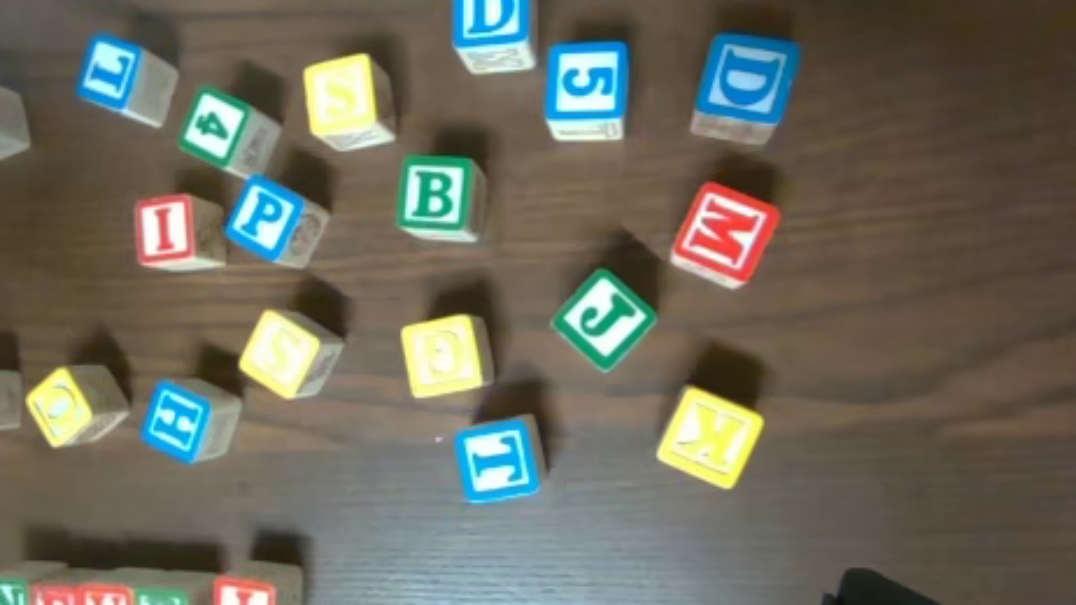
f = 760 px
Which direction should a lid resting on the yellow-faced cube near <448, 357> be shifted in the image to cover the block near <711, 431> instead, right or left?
Right

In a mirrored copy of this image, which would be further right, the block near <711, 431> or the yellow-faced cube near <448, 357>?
The yellow-faced cube

